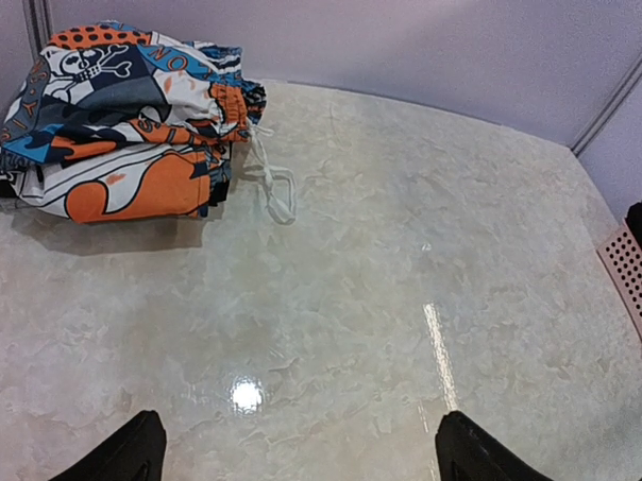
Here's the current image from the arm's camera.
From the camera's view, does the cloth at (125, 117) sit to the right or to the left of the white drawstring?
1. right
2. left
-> 2. left
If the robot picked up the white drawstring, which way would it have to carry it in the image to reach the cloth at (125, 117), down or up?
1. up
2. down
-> 1. up
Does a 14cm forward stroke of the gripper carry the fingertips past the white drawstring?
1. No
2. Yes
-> 1. No
